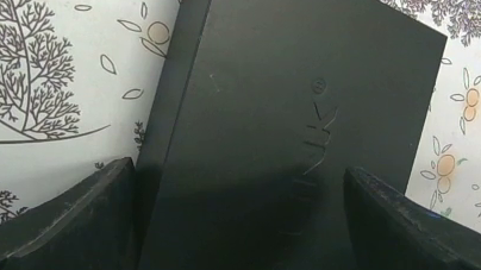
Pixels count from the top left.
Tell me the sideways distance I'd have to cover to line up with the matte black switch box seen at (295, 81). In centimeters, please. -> 1.7 centimeters right
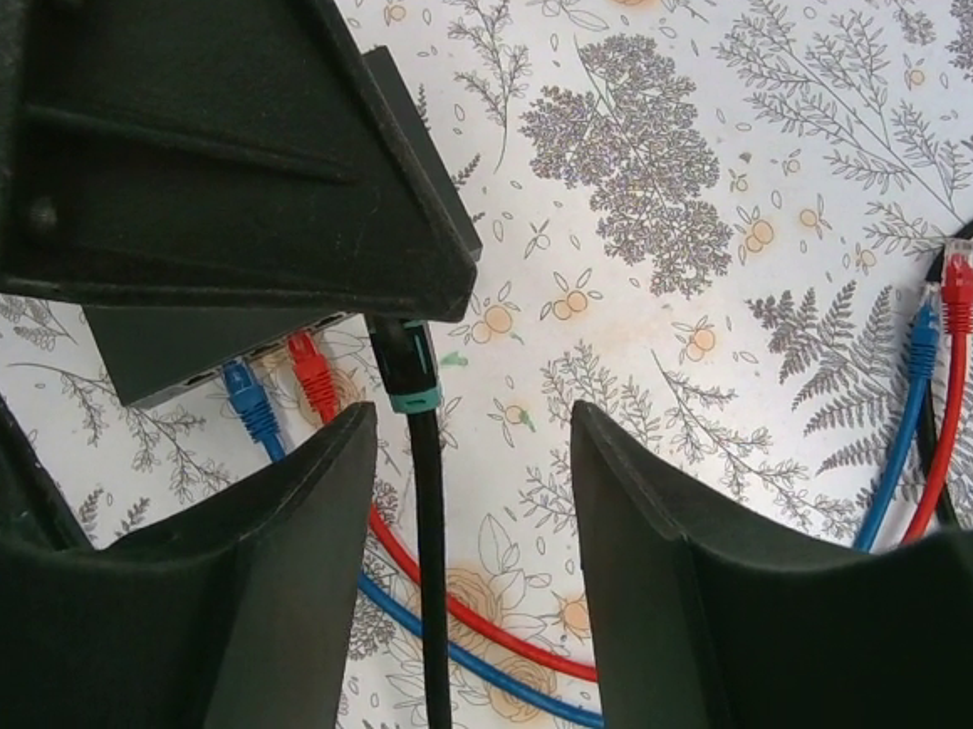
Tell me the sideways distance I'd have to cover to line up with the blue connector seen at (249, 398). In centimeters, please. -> 9.3 centimeters left
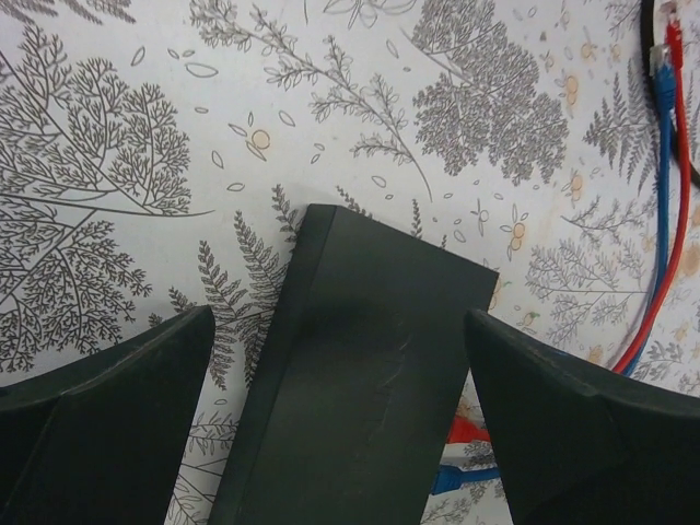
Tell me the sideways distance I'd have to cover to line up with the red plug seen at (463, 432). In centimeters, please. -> 6.7 centimeters right
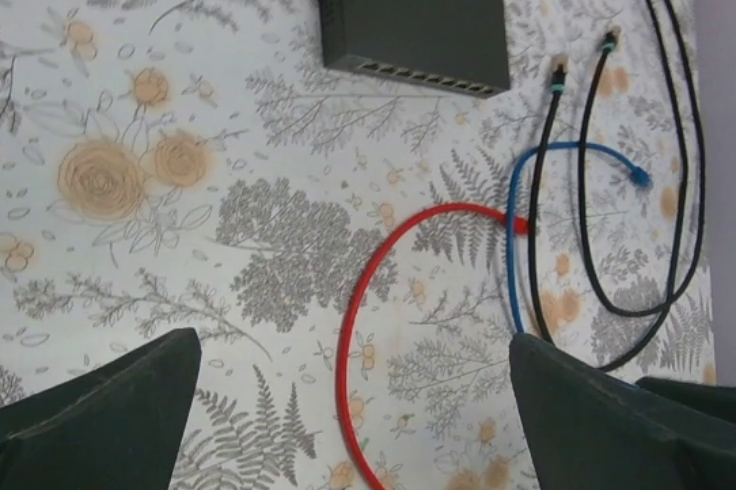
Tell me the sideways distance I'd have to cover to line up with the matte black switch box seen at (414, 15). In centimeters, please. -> 3.8 centimeters right
